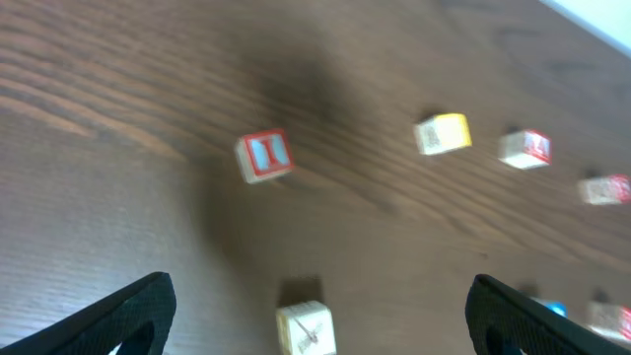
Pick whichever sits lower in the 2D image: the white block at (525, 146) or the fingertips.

the fingertips

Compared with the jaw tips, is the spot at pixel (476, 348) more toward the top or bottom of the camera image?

bottom

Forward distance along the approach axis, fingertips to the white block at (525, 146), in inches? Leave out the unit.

9.5

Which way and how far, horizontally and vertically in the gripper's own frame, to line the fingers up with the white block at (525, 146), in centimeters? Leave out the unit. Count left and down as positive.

-21.6, 4.4

